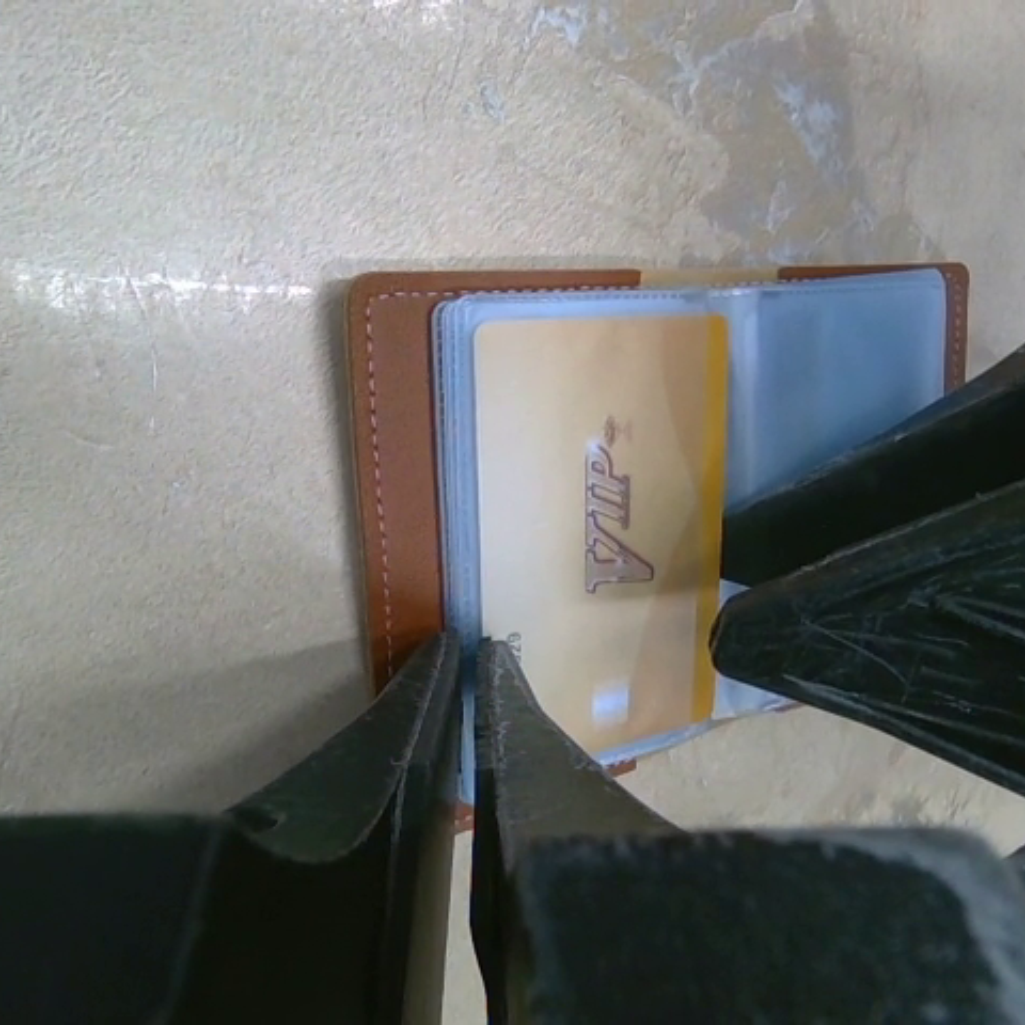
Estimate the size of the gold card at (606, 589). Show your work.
Real span: about 8.4 cm
Opposite edges: (600, 319), (611, 748)
Apparent span = sqrt((611 - 600)^2 + (748 - 319)^2) = 429 px
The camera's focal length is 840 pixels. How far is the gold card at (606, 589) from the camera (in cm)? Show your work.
Depth = focal length * real span / apparent span = 840 * 8.4 / 429 = 16.4 cm
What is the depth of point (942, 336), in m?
0.191
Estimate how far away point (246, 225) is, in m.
0.125
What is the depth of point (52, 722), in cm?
12.0
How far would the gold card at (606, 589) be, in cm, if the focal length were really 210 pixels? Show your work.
Depth = focal length * real span / apparent span = 210 * 8.4 / 429 = 4.1 cm
